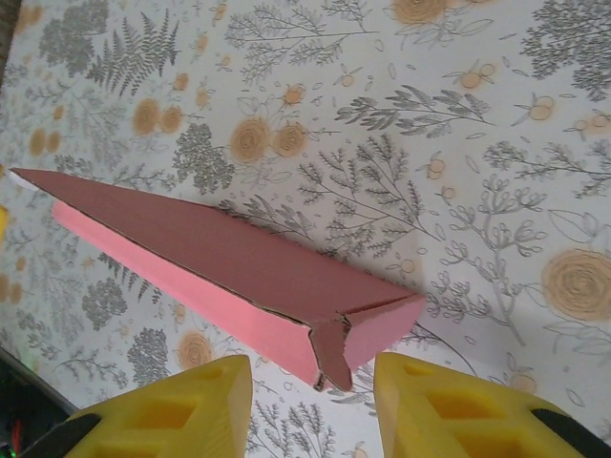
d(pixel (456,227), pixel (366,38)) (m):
0.160
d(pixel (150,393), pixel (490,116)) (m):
0.244
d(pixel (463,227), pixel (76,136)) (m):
0.456
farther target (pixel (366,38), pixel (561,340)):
pixel (366,38)
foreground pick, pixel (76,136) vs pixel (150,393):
pixel (150,393)
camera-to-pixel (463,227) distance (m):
0.237
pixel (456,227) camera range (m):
0.239
